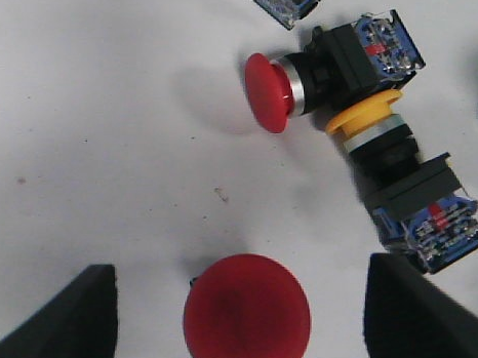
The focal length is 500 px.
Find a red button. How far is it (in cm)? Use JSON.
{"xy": [247, 314], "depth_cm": 14.3}
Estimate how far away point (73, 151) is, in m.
0.223
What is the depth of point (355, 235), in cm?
22.2
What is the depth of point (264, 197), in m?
0.224
